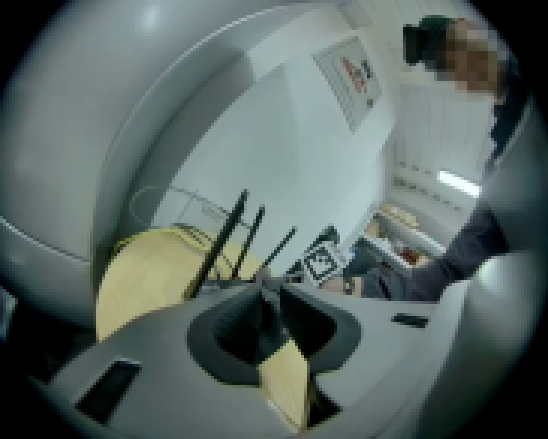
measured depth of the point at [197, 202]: 45.4 centimeters
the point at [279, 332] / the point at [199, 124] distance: 63.0 centimeters
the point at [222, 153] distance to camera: 42.0 centimeters
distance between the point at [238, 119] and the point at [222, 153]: 13.6 centimeters
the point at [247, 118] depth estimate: 39.9 centimeters
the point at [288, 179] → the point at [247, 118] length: 31.9 centimeters
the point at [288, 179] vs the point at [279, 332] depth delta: 38.3 centimeters
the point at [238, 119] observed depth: 38.7 centimeters
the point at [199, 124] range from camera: 34.2 centimeters
